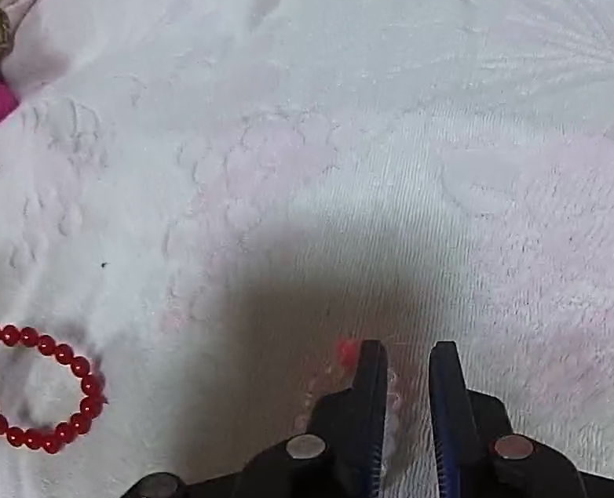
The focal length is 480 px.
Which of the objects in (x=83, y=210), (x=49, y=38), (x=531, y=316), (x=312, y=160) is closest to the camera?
(x=531, y=316)

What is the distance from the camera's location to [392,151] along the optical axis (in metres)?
0.216

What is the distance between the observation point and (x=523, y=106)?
0.682 feet

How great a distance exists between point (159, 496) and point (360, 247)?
13.7 centimetres

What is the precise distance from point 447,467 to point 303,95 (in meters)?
0.232

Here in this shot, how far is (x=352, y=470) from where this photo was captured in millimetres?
79

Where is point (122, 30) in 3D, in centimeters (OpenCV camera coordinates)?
(-22.4, -24.4, 49.1)

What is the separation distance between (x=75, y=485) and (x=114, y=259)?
11.9 cm

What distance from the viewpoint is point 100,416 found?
189 mm

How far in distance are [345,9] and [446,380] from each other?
12.43 inches

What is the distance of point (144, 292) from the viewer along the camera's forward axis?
0.225 meters

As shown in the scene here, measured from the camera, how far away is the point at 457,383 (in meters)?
0.100

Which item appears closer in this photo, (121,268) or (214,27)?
(121,268)

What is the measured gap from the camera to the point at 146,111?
328 mm

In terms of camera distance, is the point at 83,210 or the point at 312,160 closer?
the point at 312,160

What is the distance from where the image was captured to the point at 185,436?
0.172 meters

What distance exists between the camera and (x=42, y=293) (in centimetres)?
25.1

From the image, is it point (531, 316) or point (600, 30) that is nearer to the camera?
point (531, 316)

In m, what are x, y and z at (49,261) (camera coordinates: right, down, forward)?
(-0.159, 0.009, 0.266)

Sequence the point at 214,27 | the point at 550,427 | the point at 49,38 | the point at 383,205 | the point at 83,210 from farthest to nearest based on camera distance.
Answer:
1. the point at 49,38
2. the point at 214,27
3. the point at 83,210
4. the point at 383,205
5. the point at 550,427

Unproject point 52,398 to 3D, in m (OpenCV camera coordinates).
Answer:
(-0.127, 0.072, 0.205)

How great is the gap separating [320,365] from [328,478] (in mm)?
91

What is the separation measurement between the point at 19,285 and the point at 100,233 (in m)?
0.067
